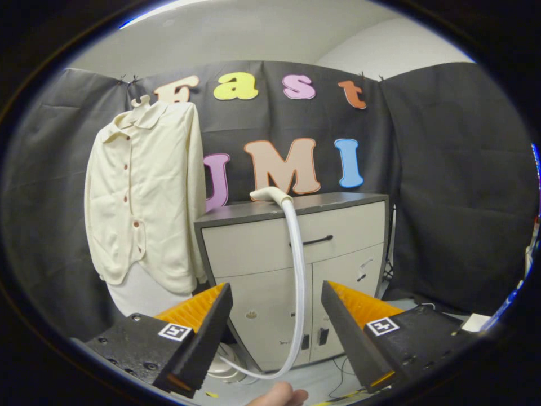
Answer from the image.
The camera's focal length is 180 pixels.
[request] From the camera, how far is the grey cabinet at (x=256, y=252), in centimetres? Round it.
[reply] Close to 41 cm.
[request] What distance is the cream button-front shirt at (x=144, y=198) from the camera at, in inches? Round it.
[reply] Depth: 15 in.
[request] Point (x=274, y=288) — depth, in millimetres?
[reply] About 430 mm.
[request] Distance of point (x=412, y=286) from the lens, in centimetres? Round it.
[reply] I'd say 103 cm.
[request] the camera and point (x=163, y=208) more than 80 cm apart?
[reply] no
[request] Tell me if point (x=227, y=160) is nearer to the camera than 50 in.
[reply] yes
